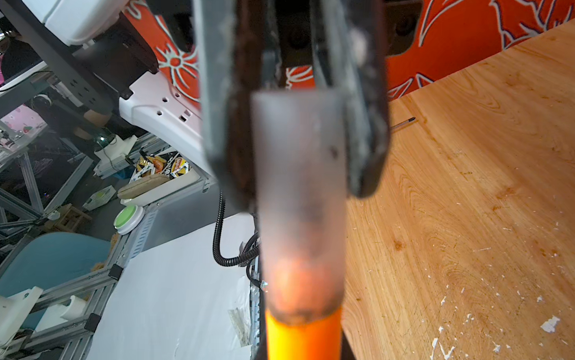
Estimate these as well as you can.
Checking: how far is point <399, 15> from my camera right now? 9.6 centimeters
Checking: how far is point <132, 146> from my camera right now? 119.8 centimeters
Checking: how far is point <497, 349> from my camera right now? 26.9 centimeters
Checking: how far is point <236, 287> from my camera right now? 47.9 centimeters
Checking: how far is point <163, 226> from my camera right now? 72.1 centimeters
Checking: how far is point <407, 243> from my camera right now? 38.6 centimeters
